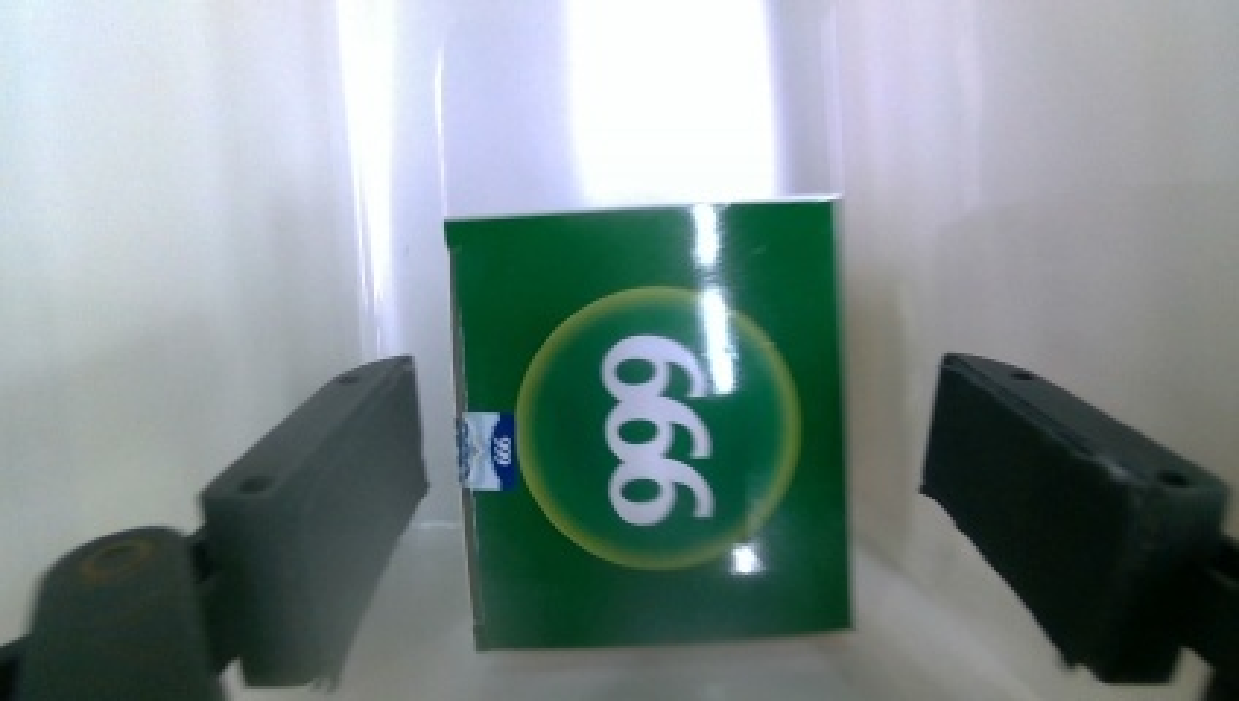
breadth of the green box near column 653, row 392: 7.5 cm.
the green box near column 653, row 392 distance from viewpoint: 12.5 cm.
